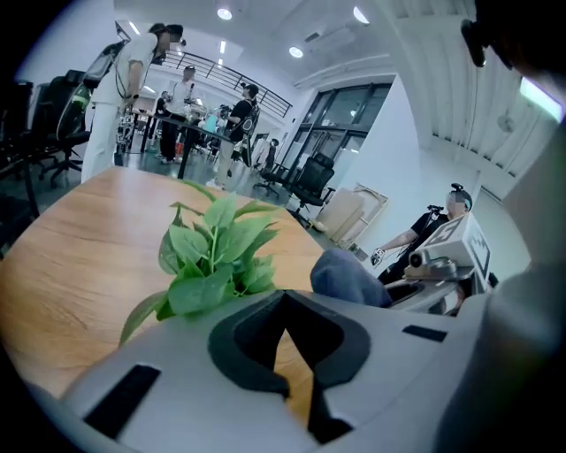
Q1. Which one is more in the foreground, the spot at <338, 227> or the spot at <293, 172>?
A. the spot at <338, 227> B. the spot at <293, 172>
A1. A.

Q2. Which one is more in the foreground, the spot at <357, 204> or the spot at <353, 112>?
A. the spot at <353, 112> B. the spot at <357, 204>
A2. B.

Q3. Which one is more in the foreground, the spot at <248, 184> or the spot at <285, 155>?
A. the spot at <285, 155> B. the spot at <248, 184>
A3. B.

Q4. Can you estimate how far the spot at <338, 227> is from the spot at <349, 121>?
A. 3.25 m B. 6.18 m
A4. A.

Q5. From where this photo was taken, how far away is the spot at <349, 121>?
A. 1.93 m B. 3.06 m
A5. B.

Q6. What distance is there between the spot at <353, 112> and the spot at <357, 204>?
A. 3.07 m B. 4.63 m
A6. A.

